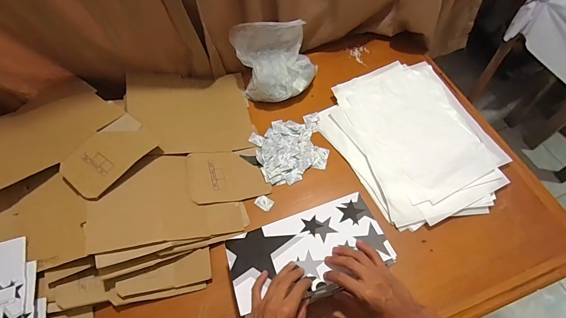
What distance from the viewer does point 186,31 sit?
29.87 inches

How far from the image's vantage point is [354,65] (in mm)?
958

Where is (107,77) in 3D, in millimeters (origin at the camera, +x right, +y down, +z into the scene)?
(-481, -224, 888)

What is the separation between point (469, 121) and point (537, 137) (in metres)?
1.153

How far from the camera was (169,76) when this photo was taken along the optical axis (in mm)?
911

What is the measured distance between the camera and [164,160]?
75.0cm

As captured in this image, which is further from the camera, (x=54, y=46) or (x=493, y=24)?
(x=493, y=24)

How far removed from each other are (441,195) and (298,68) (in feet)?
1.543

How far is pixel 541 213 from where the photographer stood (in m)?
0.701

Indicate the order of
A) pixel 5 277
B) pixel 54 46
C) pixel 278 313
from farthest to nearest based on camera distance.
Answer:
pixel 54 46
pixel 5 277
pixel 278 313

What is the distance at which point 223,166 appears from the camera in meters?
0.791

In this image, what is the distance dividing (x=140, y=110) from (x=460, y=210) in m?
0.781

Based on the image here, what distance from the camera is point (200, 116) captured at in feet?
2.805

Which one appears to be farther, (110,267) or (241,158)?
(241,158)

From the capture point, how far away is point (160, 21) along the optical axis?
2.407 feet

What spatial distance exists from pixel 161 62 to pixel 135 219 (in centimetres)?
41.7

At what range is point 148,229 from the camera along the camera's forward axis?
2.159 feet

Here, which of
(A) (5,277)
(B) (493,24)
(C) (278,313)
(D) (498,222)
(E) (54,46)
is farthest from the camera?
(B) (493,24)

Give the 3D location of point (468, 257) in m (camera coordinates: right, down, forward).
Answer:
(0.382, 0.204, 0.669)

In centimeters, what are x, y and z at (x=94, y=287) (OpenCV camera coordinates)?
(-38.3, 26.1, 65.7)

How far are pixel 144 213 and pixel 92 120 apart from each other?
27.8cm

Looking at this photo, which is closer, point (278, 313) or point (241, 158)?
point (278, 313)

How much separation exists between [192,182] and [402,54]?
69.7 centimetres
